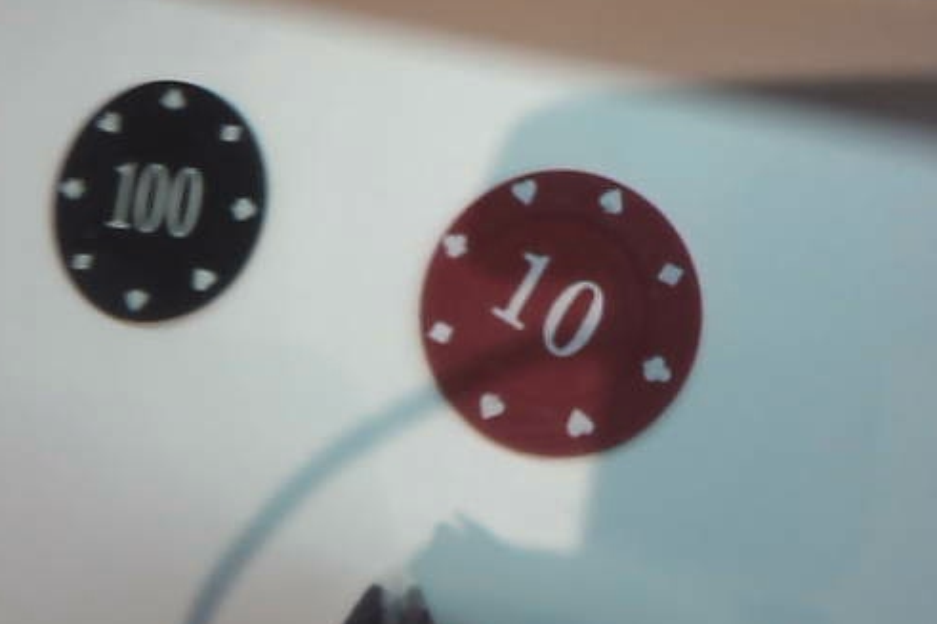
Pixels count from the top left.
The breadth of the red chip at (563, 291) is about 1.5 inches.
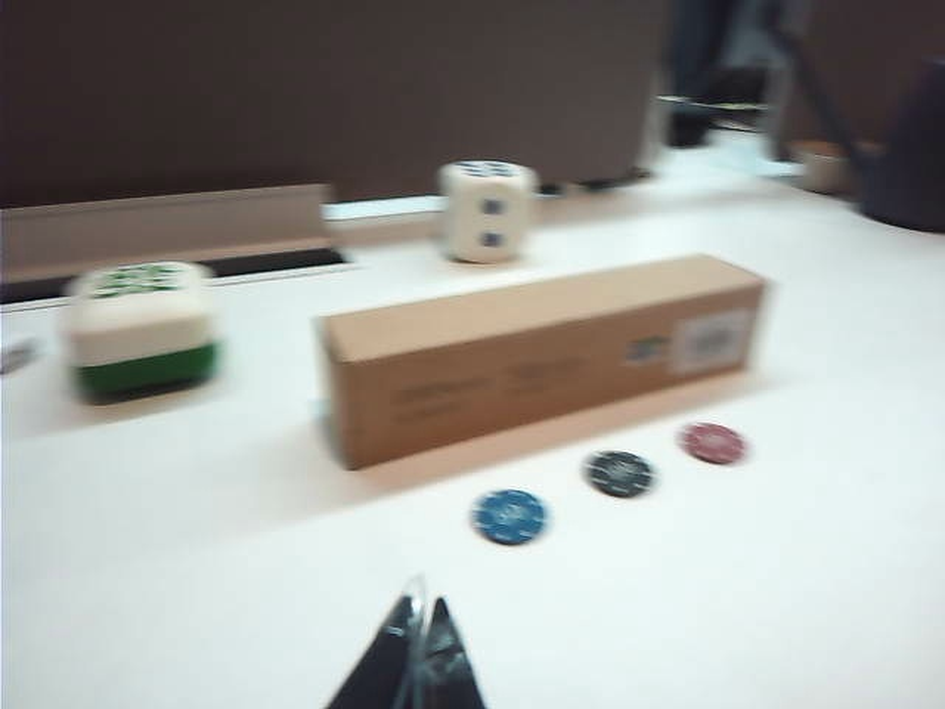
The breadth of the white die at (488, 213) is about 3.2 inches.
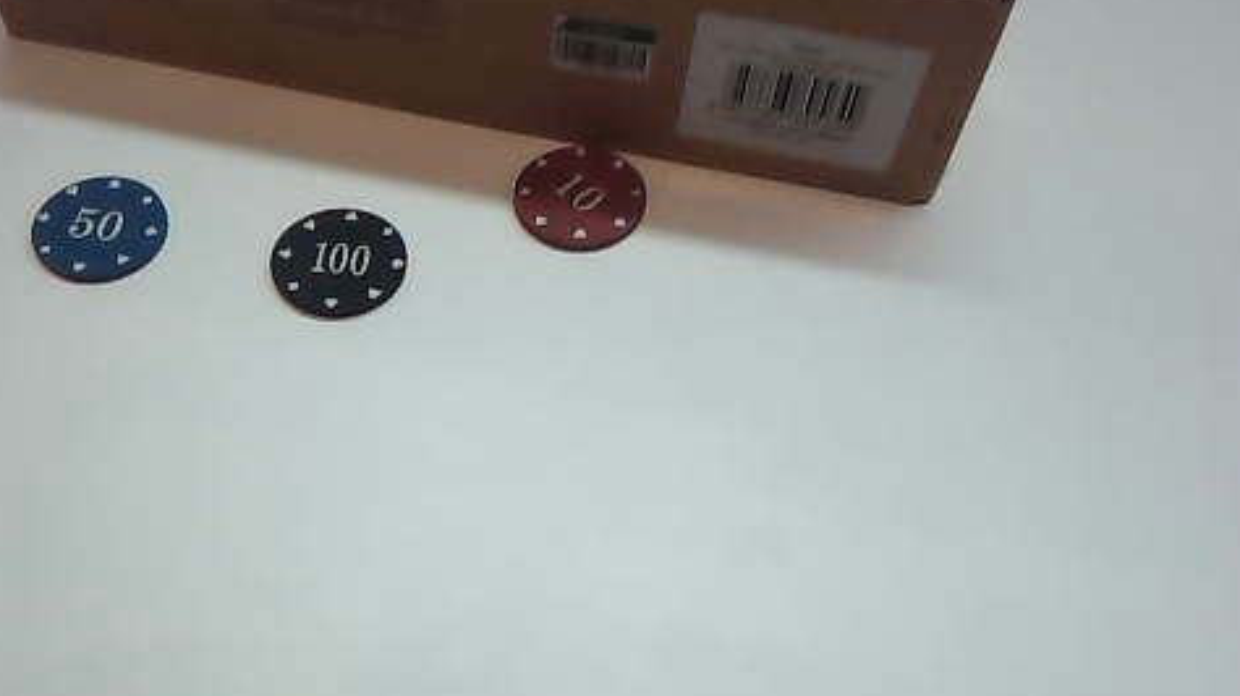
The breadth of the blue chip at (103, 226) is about 1.5 inches.
